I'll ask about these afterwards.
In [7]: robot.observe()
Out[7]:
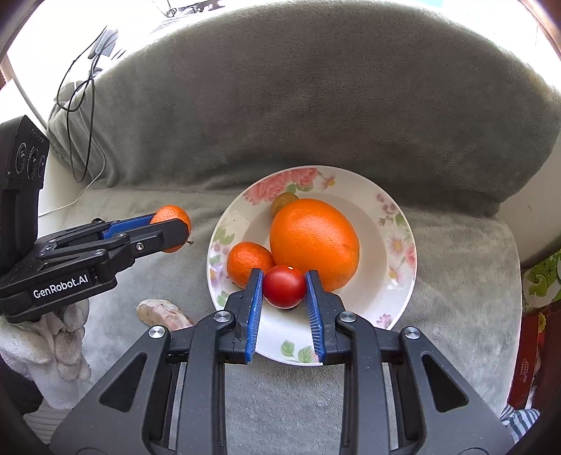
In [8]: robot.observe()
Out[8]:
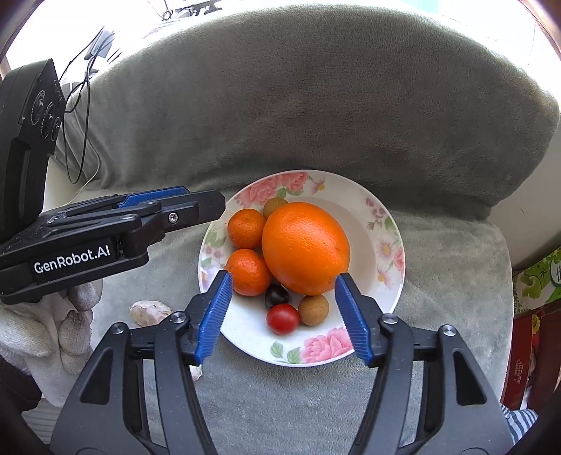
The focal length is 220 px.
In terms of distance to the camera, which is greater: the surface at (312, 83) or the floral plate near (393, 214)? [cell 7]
The floral plate near (393, 214).
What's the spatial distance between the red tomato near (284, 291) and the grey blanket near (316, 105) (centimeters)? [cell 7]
Around 14.3 centimeters.
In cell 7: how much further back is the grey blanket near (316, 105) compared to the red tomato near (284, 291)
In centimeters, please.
Around 4.9 centimeters.
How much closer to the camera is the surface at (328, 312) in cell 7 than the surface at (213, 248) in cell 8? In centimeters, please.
10.9 centimeters.
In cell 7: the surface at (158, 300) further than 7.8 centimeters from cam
Yes.
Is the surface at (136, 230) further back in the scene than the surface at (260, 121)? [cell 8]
No.
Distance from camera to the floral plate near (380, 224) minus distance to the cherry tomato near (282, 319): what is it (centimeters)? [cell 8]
Around 3.0 centimeters.
